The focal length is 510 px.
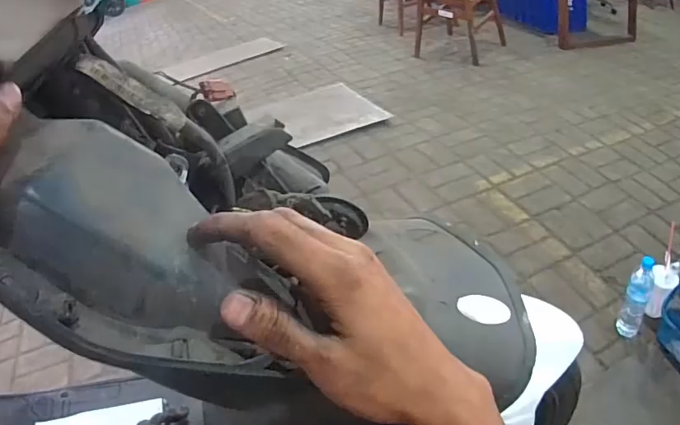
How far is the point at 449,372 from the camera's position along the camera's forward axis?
0.253 meters

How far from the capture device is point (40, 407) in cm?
65.9

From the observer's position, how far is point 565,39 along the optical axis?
9.916 ft

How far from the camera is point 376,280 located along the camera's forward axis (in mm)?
259

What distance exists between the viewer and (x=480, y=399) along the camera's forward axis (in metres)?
0.257

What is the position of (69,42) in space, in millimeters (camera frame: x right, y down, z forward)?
(-165, -114, 278)

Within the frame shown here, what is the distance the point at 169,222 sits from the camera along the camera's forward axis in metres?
0.263

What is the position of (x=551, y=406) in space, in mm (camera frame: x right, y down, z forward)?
(339, 279, 693)

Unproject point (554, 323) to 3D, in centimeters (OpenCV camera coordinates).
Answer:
(30.5, 14.2, 65.1)

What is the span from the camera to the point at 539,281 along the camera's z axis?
1346 millimetres

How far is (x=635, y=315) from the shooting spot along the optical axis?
1.131 metres

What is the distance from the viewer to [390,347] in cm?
24.1
